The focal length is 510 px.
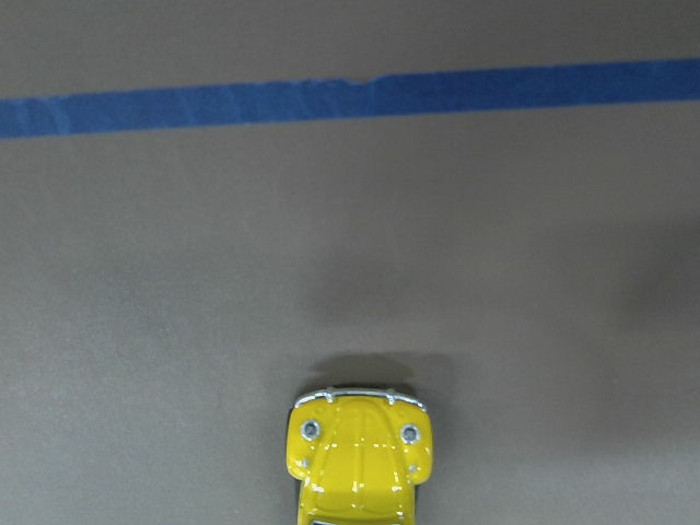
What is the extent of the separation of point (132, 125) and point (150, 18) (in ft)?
0.090

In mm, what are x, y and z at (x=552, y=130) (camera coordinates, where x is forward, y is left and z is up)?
(134, -53, 35)

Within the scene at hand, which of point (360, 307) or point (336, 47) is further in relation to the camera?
point (360, 307)

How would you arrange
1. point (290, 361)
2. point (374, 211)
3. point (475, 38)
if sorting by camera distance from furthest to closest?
point (290, 361), point (374, 211), point (475, 38)

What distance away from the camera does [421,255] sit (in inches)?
6.00

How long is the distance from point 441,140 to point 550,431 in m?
0.119

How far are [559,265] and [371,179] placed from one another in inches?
2.48

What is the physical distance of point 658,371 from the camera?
172 mm

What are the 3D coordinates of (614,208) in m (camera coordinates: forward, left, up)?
(0.144, -0.075, 0.016)

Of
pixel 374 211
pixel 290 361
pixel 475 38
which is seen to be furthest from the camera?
pixel 290 361

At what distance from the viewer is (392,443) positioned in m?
0.163

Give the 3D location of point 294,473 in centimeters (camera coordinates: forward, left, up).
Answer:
(16.9, 1.8, -7.0)

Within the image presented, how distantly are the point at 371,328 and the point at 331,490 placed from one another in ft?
0.174

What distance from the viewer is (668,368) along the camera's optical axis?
0.562 ft

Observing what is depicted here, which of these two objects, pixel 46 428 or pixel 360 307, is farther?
pixel 46 428

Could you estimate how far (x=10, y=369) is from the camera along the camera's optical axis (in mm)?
177

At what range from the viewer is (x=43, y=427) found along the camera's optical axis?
0.190m

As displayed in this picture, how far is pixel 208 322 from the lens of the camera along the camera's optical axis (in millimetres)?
165

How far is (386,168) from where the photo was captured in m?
0.140

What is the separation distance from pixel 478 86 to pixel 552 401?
0.114 metres

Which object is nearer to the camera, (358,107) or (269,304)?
(358,107)

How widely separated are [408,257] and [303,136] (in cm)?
4.7

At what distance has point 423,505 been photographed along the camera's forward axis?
20.9 cm
